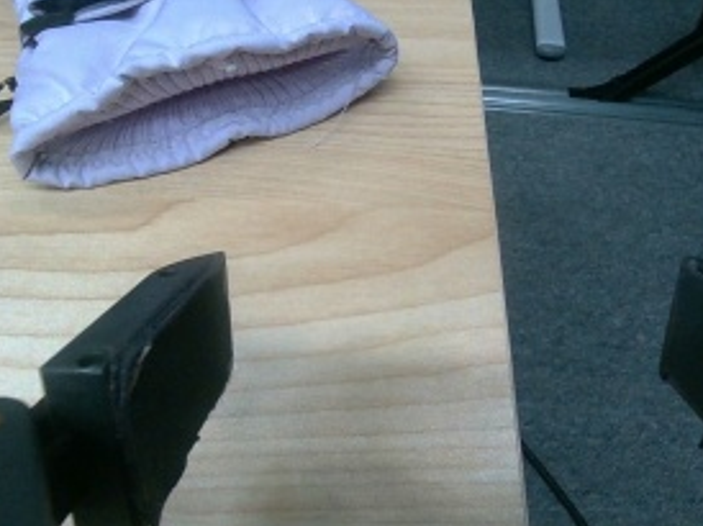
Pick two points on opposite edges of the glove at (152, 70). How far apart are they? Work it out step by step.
True span ≈ 11.3 cm
Edge pixels: (16, 70), (388, 70)
Span in pixels = 388 − 16 = 372 px
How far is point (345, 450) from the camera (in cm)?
11.7
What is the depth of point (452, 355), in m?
0.13
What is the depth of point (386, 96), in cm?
19.9
